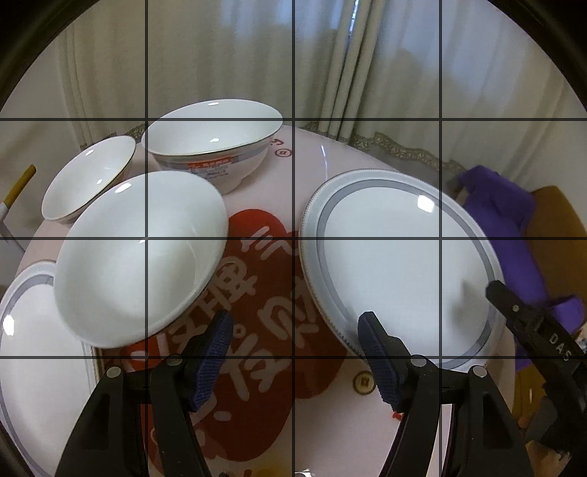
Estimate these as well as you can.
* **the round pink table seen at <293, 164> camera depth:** 0.26 metres
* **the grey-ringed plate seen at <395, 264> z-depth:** 0.18 metres
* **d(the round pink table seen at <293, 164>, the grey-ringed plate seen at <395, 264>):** 0.16 metres
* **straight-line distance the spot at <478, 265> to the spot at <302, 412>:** 0.20 metres
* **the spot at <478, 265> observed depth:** 0.17 metres
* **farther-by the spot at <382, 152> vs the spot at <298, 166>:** 0.61 metres
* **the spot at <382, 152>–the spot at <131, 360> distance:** 1.04 metres
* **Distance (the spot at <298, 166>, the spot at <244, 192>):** 0.08 metres
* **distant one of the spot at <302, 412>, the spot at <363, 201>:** The spot at <363, 201>
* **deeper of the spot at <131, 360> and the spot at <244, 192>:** The spot at <244, 192>
